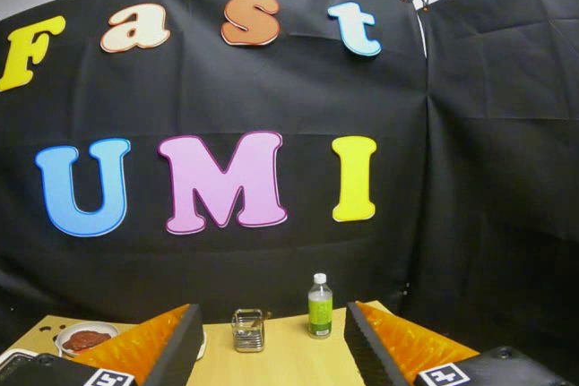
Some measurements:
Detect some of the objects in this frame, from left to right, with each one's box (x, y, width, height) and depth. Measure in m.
blue letter: [35, 138, 95, 99], 0.732 m
brown meat: [63, 331, 47, 21], 0.571 m
yellow letter: [100, 4, 70, 49], 0.769 m
pink letter: [159, 132, 128, 103], 0.861 m
plastic bottle: [307, 273, 26, 66], 0.670 m
blue letter: [328, 2, 53, 54], 0.902 m
yellow letter: [332, 136, 44, 86], 0.933 m

